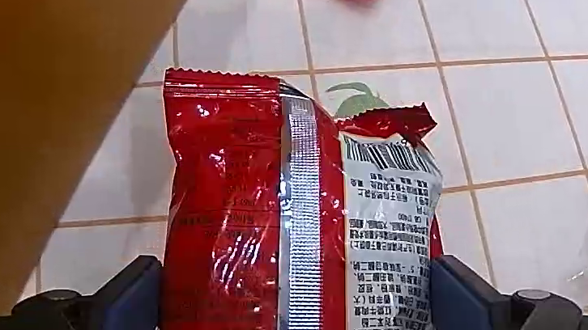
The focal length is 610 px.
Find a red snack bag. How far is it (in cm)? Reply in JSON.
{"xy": [296, 319], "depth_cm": 13.3}
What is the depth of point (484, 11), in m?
0.24
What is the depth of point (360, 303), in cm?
13.6
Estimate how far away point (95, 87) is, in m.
0.18
